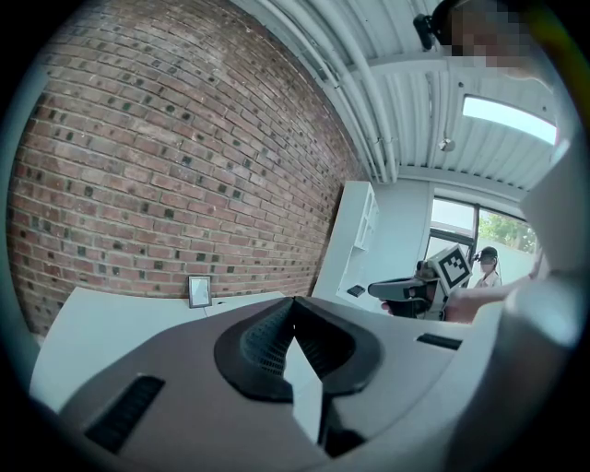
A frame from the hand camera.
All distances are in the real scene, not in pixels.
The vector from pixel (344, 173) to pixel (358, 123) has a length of 0.578 m.
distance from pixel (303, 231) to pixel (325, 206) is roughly 0.375 m
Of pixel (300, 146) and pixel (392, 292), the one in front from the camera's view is pixel (392, 292).
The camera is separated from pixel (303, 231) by 1.147 m.
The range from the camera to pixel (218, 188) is 0.596 m.
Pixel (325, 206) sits 1.308 m from the camera.
